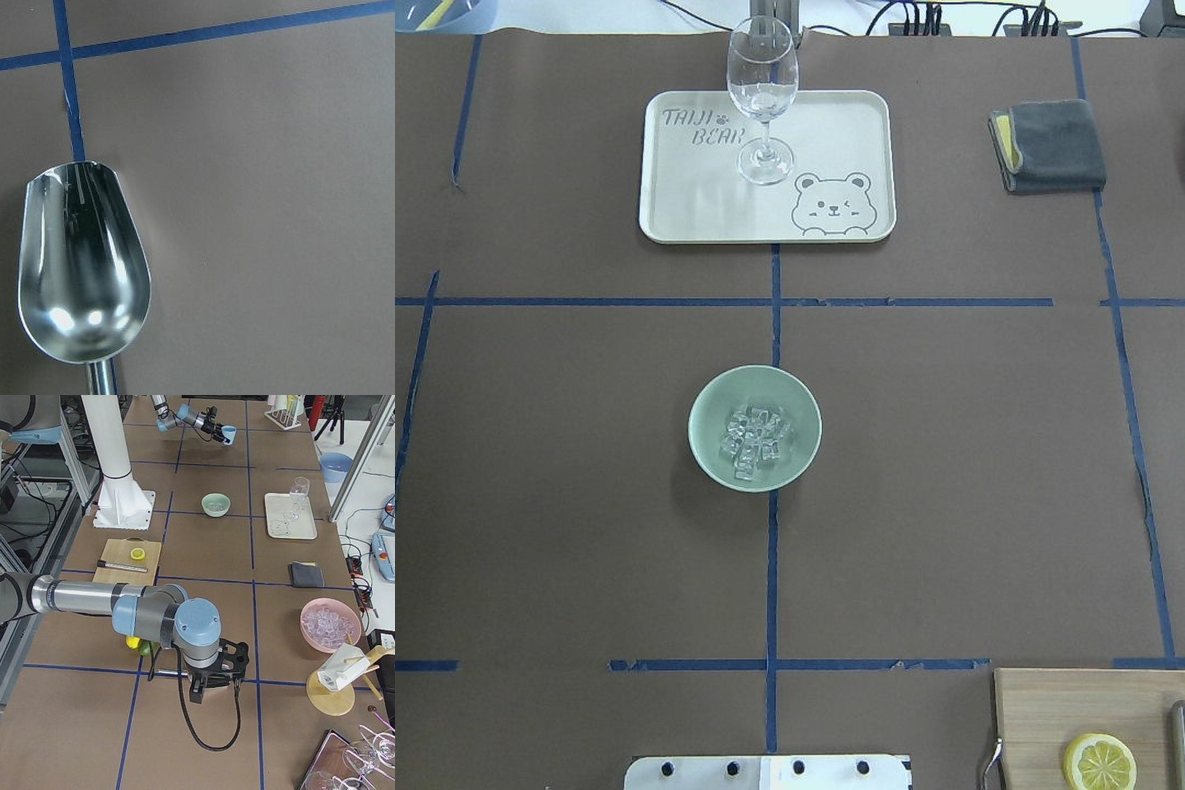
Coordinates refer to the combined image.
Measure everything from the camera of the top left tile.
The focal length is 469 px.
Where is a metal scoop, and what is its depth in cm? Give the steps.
Pixel: (84, 278)
Opposite edges: (84, 162), (84, 363)
Apparent size = 363 − 162 = 201 px
Real size ≈ 14.7 cm
Depth = focal length × real size ÷ apparent size = 469 × 14.7 ÷ 201 = 34.3 cm
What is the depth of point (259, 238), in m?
0.378
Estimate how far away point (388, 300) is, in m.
0.373
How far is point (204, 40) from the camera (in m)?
0.384
